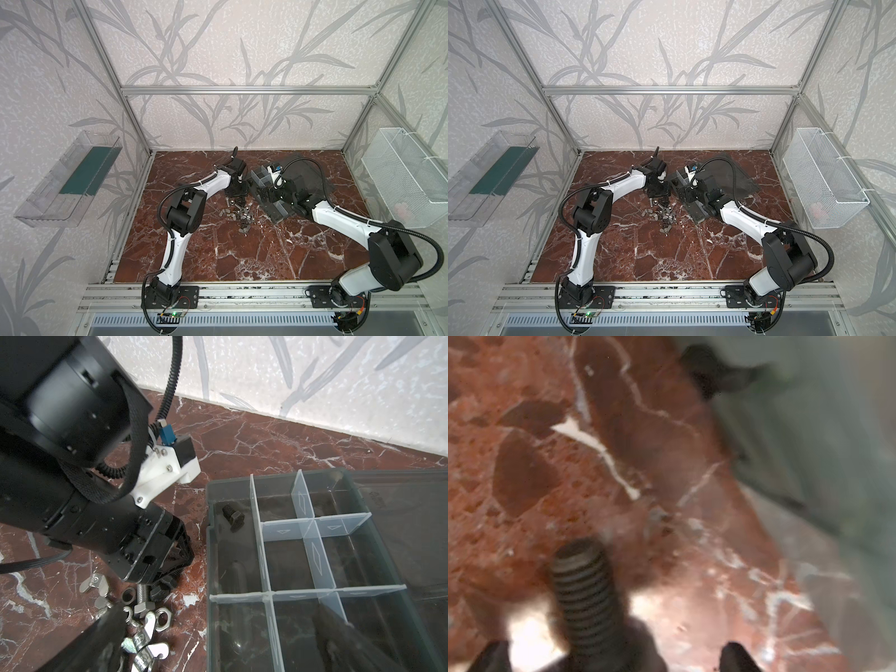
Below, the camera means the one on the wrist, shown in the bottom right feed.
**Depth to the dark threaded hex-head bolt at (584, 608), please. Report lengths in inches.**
4

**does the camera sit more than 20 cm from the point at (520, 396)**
No.

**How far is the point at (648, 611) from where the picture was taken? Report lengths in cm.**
12

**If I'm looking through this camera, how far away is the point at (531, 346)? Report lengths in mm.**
82

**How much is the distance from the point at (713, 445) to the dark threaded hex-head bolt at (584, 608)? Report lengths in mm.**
48

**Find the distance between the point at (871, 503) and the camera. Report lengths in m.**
0.06

